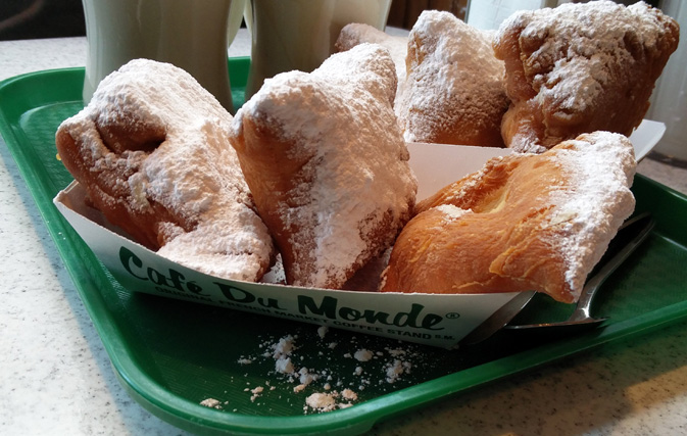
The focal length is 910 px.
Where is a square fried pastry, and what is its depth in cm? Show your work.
Location: (520, 222)
Opposite edges: (383, 279), (634, 173)
Size in the image = √((634 − 383)² + (279 − 173)²) = 272 px
Physical size ≈ 8.5 cm
Depth = focal length × physical size ÷ size in the image = 910 × 8.5 ÷ 272 = 28.4 cm
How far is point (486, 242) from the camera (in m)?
0.28
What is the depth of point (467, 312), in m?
0.28
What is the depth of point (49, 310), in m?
0.31
